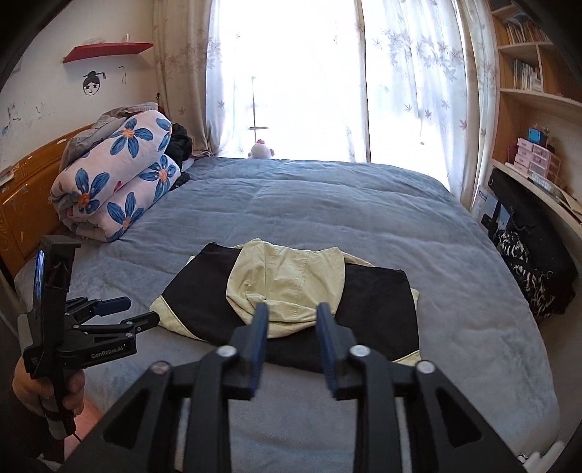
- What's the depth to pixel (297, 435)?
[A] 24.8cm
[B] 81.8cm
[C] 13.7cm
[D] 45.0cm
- [A] 24.8cm
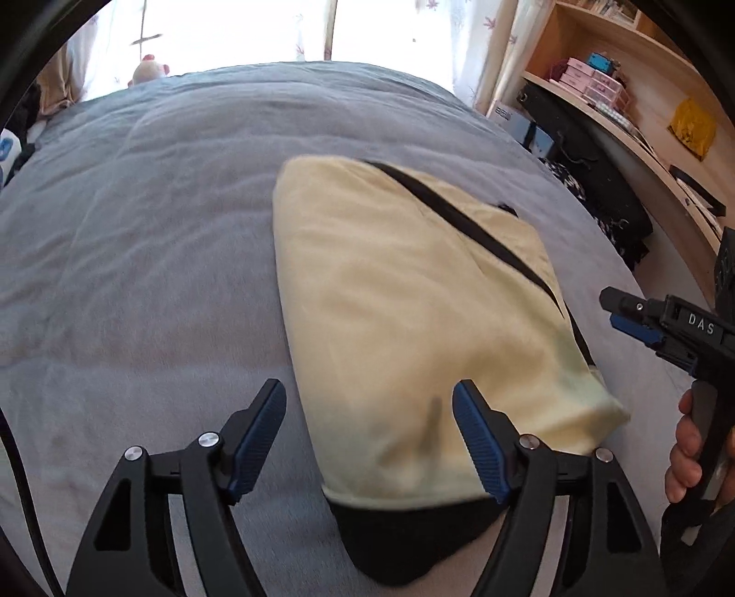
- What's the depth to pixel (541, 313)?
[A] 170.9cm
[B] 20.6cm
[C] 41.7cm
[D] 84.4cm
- [B] 20.6cm
